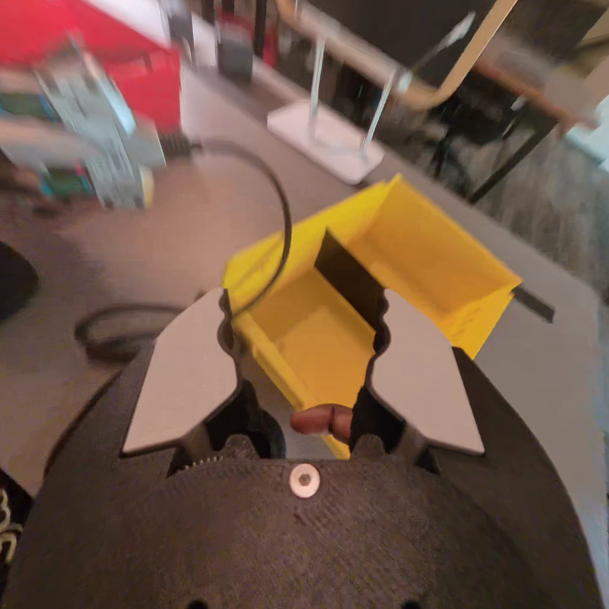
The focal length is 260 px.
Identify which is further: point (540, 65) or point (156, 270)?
point (540, 65)

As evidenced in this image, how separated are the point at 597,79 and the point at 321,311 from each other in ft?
17.65

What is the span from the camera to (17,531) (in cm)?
19.6

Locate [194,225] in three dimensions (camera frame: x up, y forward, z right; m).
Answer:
(0.111, 0.357, -0.154)

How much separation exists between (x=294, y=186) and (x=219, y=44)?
14.38 inches

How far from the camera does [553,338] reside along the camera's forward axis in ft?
1.45

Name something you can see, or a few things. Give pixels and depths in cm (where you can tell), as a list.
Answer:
- black divider (346, 273): 32.6 cm
- red bin (99, 49)
- switch (99, 158): 19.2 cm
- yellow bin (471, 316): 33.0 cm

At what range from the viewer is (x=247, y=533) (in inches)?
1.70

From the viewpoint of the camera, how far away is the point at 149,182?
220 millimetres

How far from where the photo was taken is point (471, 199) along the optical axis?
1815 millimetres

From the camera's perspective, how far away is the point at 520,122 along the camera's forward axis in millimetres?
1225

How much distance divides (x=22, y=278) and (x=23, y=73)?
0.578 feet

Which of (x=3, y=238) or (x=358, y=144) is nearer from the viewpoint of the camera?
(x=3, y=238)

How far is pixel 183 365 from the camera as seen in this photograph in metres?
0.08

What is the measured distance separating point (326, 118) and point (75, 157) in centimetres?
54.4

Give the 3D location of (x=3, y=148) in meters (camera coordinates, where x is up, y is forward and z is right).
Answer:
(0.102, 0.167, -0.196)

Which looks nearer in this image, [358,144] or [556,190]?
[358,144]

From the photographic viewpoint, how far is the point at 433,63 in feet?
1.17
